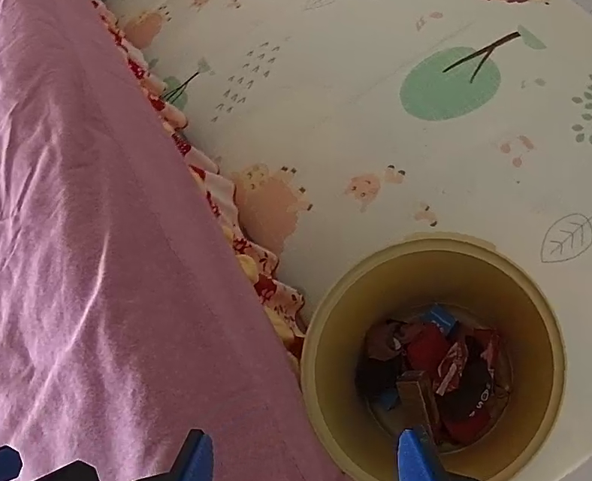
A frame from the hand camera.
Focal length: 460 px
Give the pixel coordinates of the bin.
(548, 344)
what is distance of the spot at (446, 442) to the camera
Use millimeters. Just the number.
619
Camera-to-spot at (481, 201) range? Use millimeters. Just the number.
748
